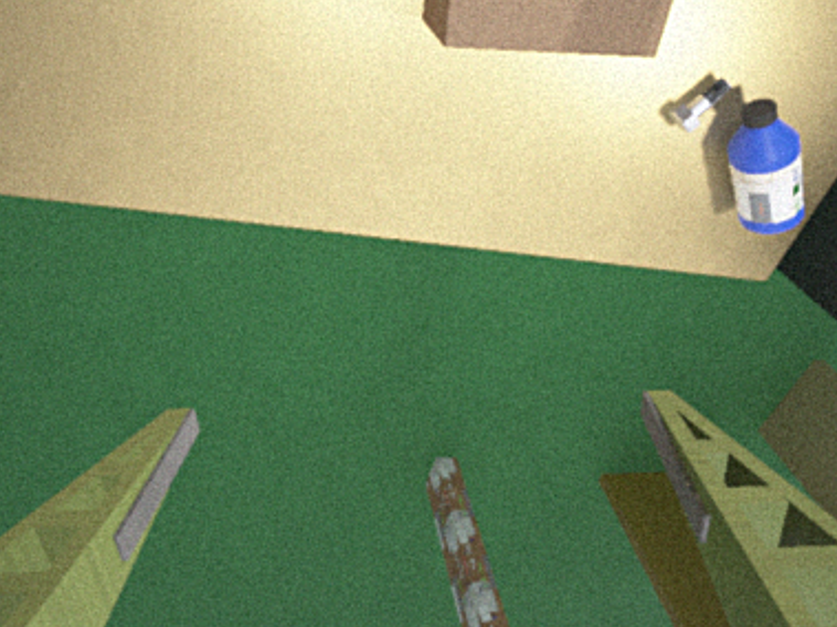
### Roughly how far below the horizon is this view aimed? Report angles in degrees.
48°

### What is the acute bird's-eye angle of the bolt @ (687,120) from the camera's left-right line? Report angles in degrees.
43°

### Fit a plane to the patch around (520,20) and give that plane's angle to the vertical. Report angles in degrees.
90°

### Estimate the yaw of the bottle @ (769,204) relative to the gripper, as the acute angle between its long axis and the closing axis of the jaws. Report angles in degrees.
68°

